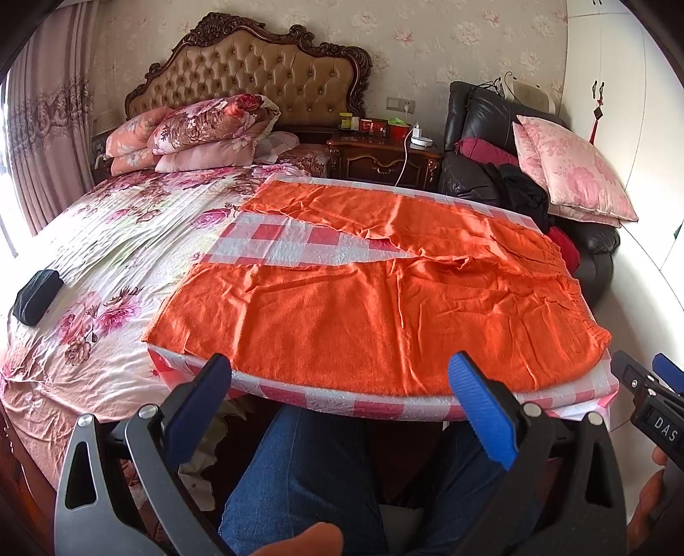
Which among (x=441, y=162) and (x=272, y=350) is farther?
(x=441, y=162)

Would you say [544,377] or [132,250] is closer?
[544,377]

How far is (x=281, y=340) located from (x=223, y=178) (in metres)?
1.051

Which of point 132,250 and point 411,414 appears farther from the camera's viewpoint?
point 132,250

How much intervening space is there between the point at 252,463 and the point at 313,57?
184.3 centimetres

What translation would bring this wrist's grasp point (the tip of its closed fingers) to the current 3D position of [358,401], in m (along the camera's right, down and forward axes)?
(0.020, 0.104, 0.153)

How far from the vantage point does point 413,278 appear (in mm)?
414

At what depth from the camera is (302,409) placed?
14.11 inches

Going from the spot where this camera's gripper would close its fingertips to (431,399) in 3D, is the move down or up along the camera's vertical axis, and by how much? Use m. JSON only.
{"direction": "down", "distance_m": 0.106}

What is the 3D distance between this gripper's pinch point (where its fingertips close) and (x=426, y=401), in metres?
0.208

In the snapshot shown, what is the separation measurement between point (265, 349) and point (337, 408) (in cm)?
11.8

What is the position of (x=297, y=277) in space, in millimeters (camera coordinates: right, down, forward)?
(-70, -7, 424)

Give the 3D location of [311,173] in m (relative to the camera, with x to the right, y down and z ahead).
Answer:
(-0.141, -0.521, 1.193)

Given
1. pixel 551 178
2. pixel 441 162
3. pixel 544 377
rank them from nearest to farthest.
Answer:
pixel 544 377 < pixel 551 178 < pixel 441 162

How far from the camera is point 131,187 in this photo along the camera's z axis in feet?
3.754

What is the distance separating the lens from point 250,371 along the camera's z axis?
0.302 m

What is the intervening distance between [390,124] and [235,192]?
0.935m

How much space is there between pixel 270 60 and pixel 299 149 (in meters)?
0.700

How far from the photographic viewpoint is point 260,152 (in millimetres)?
1270

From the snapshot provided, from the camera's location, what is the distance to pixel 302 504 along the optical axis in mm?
226

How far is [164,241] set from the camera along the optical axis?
71.4cm

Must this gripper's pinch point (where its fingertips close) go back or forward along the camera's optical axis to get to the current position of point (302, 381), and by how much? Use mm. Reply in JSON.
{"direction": "forward", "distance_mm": 165}

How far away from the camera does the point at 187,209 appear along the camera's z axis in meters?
0.873

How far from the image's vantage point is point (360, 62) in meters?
1.167

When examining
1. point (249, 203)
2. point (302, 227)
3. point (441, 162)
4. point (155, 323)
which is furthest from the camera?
point (441, 162)

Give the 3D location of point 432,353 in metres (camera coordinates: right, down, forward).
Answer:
(0.118, 0.094, 0.320)

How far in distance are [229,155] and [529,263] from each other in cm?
133.3
